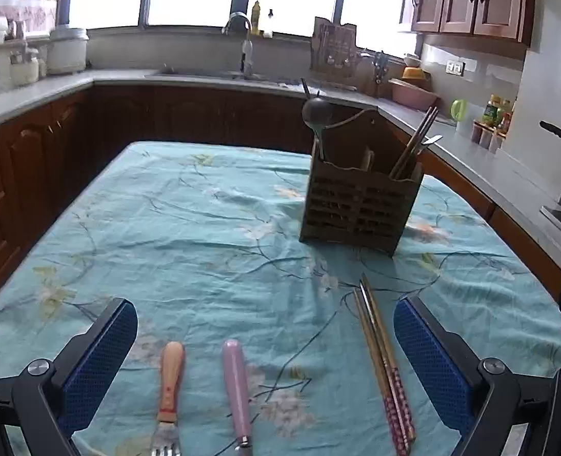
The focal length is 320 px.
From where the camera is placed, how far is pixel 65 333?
0.223 m

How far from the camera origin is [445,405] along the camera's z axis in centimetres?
7.1

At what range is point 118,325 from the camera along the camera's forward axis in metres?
0.087

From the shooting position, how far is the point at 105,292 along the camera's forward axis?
271 millimetres

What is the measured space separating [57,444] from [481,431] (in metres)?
0.083

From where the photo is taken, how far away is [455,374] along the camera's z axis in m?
0.068

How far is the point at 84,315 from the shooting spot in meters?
0.244

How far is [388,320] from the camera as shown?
0.294 meters

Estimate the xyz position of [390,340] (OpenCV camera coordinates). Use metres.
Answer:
(0.100, 0.102, 0.271)

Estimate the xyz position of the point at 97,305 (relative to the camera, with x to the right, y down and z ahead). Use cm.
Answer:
(-16.3, 7.3, 25.6)

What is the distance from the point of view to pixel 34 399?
1.94 inches

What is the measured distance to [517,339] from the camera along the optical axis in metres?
0.270

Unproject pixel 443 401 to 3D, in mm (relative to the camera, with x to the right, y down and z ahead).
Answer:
(45, 48, 72)
